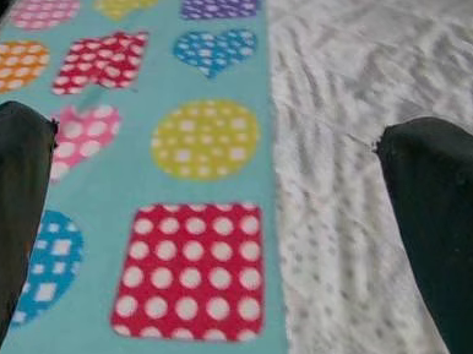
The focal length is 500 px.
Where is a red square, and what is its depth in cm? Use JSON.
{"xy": [192, 278], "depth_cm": 45.8}
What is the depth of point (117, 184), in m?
0.558
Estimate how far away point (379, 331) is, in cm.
40.3
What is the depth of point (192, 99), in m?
0.651
